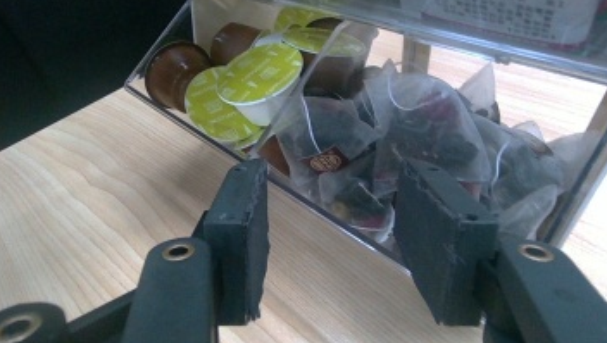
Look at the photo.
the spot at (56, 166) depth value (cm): 32.9
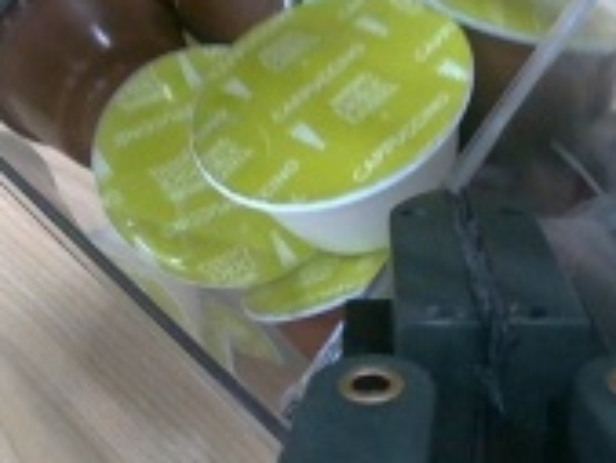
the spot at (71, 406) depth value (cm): 22.0
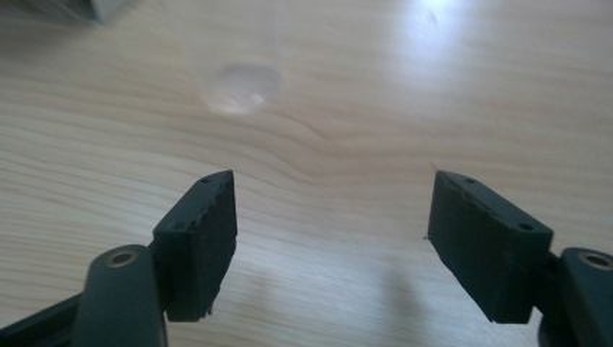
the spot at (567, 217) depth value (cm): 13.6
